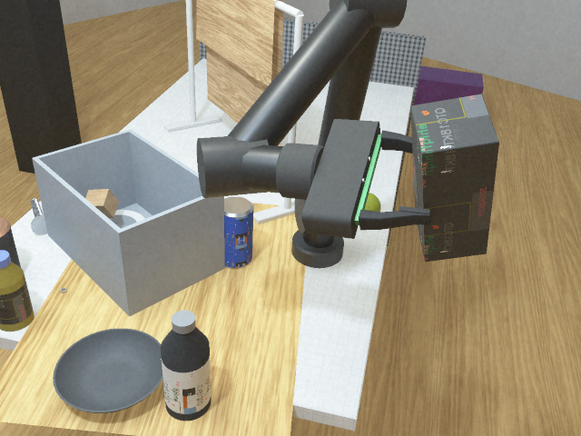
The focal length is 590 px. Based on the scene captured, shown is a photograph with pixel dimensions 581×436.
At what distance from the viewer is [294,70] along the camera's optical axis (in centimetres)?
75.3

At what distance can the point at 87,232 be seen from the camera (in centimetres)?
98.5

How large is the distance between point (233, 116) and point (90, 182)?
0.393m

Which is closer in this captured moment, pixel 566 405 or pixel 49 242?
pixel 49 242

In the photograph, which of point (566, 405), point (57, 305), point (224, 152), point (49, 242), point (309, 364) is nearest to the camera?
point (224, 152)

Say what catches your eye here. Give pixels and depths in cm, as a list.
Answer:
- bolt (39, 219): 113.5 cm
- block (103, 201): 110.8 cm
- can (238, 232): 105.3 cm
- box (454, 175): 60.4 cm

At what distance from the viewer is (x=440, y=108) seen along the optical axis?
610 millimetres

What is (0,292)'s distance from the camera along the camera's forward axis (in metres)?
0.894

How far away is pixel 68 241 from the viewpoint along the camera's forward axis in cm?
107.6

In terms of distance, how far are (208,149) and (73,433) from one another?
113.1 centimetres

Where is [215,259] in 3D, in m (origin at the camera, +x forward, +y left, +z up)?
(1.070, 0.136, -0.075)

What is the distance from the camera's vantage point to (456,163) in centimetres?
58.9

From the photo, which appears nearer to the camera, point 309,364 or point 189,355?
point 189,355

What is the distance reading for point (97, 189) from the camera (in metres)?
1.129

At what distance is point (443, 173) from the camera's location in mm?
601

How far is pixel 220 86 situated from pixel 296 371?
2.557 ft

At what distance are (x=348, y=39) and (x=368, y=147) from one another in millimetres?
164

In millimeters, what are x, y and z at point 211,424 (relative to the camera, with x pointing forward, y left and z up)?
(816, 108, -285)
